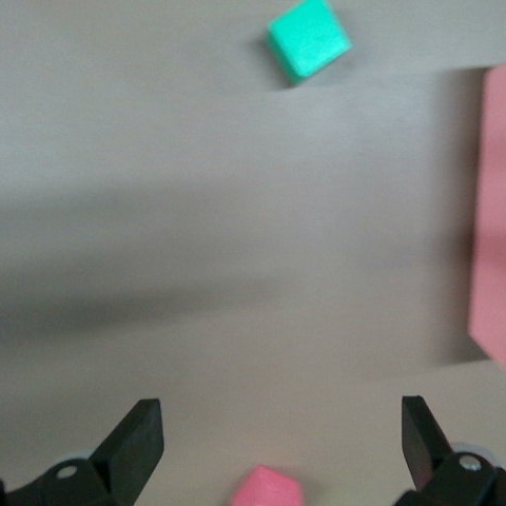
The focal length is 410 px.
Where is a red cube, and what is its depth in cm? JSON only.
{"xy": [264, 489], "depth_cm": 46.4}
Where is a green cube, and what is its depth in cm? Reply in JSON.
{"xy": [307, 39], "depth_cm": 32.8}
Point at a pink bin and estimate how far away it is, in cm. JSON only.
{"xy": [501, 231], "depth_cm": 39.8}
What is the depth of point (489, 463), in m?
0.104
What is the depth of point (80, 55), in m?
0.348
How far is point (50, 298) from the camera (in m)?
0.396
